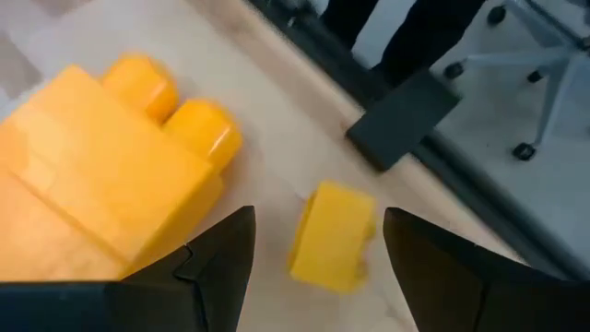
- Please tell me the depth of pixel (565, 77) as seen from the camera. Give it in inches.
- Roughly 42 inches
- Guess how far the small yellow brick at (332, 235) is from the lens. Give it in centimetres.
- Roughly 9 centimetres
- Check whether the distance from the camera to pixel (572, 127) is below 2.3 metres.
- Yes
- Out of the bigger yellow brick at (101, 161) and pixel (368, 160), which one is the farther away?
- Pixel (368, 160)
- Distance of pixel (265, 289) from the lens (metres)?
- Roughly 0.12 metres
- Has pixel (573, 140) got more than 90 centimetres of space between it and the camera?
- Yes
